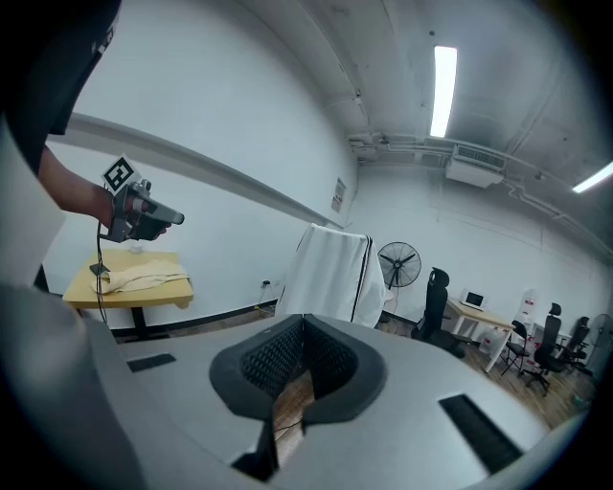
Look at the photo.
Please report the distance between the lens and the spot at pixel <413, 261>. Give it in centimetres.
215.0 centimetres
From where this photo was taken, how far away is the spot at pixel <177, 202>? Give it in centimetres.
86.0 centimetres
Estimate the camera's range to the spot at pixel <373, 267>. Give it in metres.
0.560 metres
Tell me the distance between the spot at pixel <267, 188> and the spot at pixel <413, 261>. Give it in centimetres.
250.5 centimetres
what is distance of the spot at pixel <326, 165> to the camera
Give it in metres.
2.007 metres
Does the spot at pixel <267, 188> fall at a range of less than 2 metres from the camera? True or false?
true
